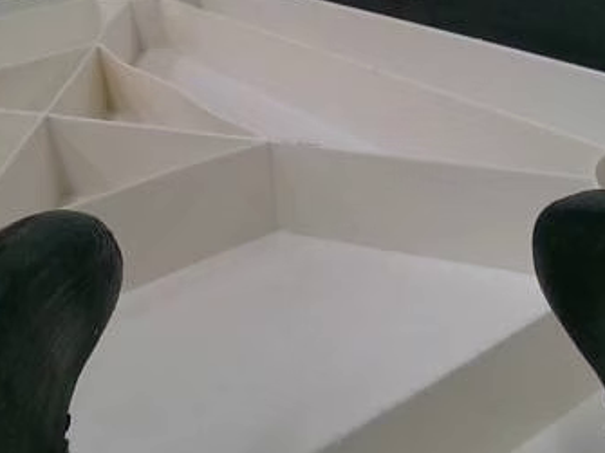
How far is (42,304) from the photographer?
0.255 feet

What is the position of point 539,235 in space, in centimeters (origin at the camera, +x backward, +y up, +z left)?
(-10.2, -0.1, -3.2)

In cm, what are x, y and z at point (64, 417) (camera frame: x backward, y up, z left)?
(-8.9, -2.3, 2.9)

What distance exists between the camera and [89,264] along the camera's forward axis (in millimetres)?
91

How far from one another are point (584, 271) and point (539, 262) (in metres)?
0.012

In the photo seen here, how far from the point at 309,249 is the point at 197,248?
0.036 metres

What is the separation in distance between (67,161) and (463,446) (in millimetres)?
175

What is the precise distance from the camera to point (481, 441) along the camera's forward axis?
151 mm

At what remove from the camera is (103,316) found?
0.324 ft

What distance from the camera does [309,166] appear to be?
236 millimetres

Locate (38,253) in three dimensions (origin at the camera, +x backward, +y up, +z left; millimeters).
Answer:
(-80, -3, 30)

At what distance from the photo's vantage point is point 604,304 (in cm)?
8.9

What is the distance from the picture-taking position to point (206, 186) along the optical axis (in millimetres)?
231

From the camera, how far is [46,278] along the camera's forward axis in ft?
0.261

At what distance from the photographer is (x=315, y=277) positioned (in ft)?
0.748
